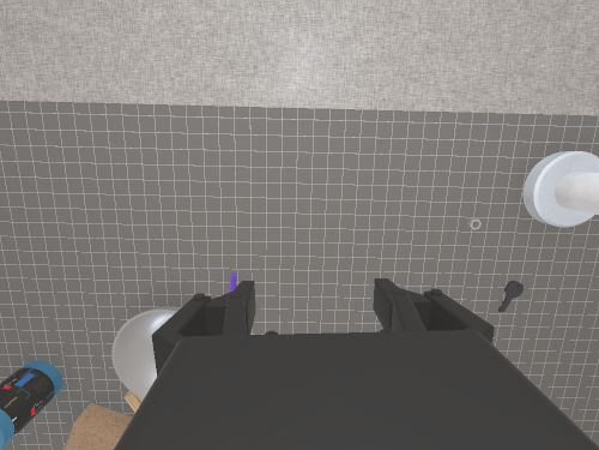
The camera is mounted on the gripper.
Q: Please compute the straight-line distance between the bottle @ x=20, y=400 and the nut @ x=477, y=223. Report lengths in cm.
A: 60.1cm.
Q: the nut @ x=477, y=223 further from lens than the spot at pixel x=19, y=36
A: No.
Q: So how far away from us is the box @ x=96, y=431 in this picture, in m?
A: 0.406m.
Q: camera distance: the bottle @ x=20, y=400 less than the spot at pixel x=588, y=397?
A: Yes.
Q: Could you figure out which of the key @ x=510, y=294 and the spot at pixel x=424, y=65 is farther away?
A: The spot at pixel x=424, y=65.
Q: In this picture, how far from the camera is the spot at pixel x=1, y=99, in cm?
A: 116.8cm.
